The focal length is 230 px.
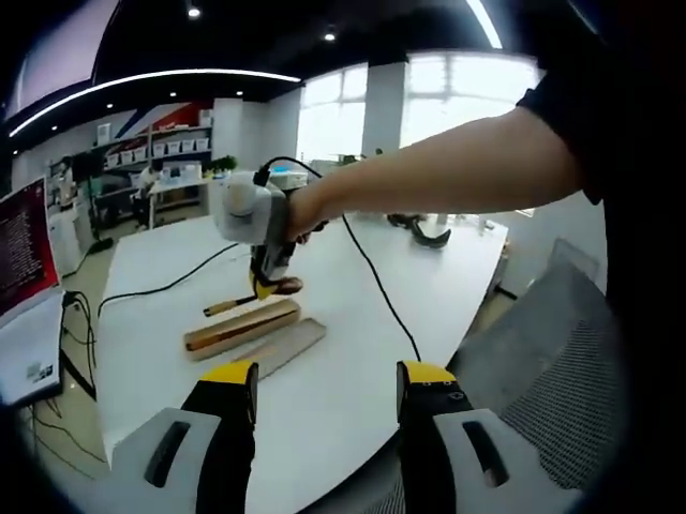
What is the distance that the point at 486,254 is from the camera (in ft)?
2.76

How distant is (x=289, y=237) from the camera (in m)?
0.27

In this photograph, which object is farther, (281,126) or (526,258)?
(281,126)

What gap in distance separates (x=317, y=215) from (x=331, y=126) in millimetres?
3810

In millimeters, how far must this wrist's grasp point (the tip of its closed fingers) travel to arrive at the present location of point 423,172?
163

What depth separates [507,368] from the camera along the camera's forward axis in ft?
0.77

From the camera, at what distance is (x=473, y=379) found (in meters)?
0.28

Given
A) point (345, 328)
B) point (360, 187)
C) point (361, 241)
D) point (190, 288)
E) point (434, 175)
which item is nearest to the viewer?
point (434, 175)

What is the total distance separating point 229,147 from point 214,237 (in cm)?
515.1

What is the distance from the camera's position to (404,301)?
510 mm

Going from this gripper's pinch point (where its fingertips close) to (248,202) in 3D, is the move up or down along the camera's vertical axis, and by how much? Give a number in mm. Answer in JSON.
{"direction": "up", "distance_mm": 105}

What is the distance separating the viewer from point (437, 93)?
1.90 metres

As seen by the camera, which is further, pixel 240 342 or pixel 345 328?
pixel 345 328

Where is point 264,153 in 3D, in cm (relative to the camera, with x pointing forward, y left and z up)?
(524.4, 178.3, 274.1)

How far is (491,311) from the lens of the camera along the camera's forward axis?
1771 mm

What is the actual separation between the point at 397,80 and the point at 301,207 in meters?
3.09

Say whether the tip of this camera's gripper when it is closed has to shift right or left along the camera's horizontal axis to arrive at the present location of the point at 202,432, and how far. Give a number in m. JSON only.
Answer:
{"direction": "left", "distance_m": 0.039}

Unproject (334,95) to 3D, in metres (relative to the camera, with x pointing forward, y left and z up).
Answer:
(3.130, -0.034, 2.783)

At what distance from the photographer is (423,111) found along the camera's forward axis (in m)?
2.13

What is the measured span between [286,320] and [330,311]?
0.10 metres

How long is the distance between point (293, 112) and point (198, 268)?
4.76 meters

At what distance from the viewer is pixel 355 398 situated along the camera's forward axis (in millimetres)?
281

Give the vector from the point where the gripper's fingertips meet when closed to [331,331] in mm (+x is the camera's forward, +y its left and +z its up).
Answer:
(285, 0, -84)

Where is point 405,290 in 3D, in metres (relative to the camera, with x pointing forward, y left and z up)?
(0.554, -0.185, -0.080)

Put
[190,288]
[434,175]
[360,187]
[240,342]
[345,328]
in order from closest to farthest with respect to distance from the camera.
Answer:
[434,175], [360,187], [240,342], [345,328], [190,288]

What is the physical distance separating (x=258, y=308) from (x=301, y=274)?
0.20 meters

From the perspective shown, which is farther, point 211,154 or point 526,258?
point 211,154
